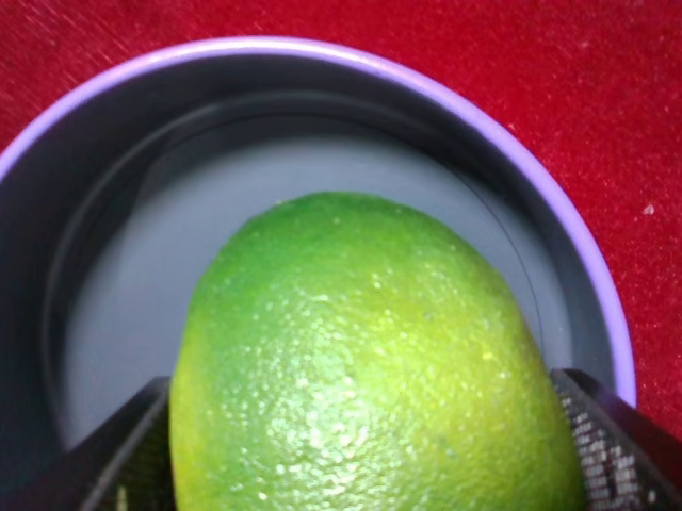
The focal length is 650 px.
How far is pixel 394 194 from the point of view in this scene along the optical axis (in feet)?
0.522

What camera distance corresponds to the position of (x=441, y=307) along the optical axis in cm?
9.4

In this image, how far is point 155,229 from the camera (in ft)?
0.550

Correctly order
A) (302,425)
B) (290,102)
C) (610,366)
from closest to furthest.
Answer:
(302,425) < (610,366) < (290,102)

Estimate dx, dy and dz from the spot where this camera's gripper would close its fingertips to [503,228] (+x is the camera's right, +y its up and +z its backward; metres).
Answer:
(0.035, 0.037, -0.034)

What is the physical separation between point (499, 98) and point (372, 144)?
3.2 cm

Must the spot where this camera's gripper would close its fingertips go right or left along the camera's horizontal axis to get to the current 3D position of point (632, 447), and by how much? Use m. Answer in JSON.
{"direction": "right", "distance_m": 0.041}

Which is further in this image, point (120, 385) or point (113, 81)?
point (120, 385)

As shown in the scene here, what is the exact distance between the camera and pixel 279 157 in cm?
16.2

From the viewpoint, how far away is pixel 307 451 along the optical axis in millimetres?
82

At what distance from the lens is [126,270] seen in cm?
17.0

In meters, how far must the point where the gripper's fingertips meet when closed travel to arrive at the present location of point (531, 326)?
0.055

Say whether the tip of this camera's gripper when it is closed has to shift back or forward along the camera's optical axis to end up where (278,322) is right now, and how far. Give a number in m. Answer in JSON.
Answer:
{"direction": "back", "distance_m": 0.029}

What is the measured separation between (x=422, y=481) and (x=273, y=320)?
0.029 metres

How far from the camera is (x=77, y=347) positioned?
173 mm

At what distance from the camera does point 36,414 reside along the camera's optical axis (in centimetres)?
16.9

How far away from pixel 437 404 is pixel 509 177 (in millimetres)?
62

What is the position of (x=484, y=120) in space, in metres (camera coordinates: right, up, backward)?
(0.026, 0.025, -0.122)

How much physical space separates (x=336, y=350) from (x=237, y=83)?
0.079m

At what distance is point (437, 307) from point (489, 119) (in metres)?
0.046

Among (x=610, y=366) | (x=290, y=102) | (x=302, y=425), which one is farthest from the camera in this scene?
(x=290, y=102)

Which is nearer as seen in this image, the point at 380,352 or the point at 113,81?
the point at 380,352

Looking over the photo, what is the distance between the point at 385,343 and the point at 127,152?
99 mm

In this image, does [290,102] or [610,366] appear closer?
[610,366]

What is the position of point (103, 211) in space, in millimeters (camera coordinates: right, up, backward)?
(-61, 12, -167)

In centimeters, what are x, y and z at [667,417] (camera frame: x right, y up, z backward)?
(7.8, -3.9, -15.8)

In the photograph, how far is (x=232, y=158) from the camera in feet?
0.534
